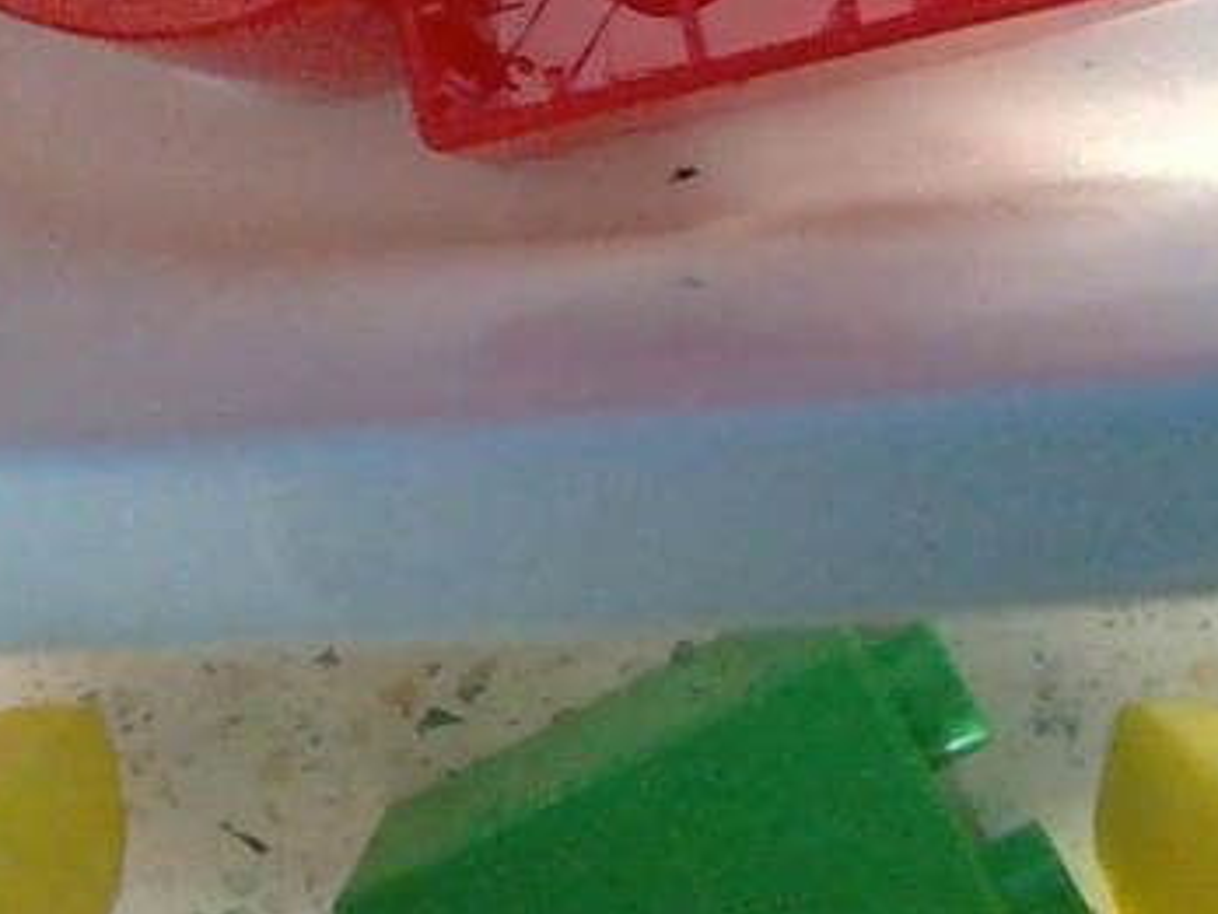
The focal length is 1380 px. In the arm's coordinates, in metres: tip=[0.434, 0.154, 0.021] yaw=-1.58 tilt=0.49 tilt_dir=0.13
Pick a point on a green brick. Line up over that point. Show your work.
Green brick: at (715, 880)
Spot straight below the gripper: (606, 771)
Error right in the image ≈ 0.007 m
Error up in the image ≈ -0.004 m
Image right, in the arm's axes = (cos(yaw), sin(yaw)) = (cos(-1.58), sin(-1.58)) = (-0.009, -1.000)
Image up, in the arm's axes = (-sin(yaw), cos(yaw)) = (1.000, -0.009)
Move = error right × image right + error up × image up = 0.007 × (-0.009, -1.000) + (-0.004) × (1.000, -0.009) = (-0.004, -0.007) m
Goal = tip + move = (0.434, 0.154) + (-0.004, -0.007) = (0.430, 0.147) m
Distance to move = √((-0.004)² + (-0.007)²) = 0.008 m
Lined up to begin with (within 0.02 m)? 0.008 < 0.02, so yes
